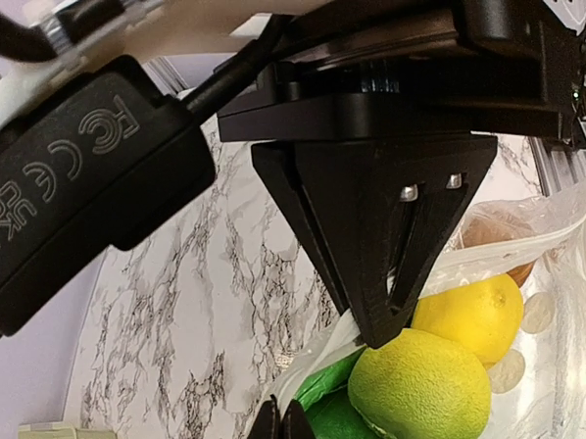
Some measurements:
1. In a coordinate system for this image where y increases upward, would the lime-green fruit located at 419,389 get a higher y value than the yellow lemon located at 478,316?
A: yes B: no
B
2. If we cropped this photo down to only its left half, would the lime-green fruit located at 419,389 still be in it?
A: no B: yes
A
3. Should a rope on the yellow lemon be pulled rightwards to centre it in the frame?
A: no B: yes
A
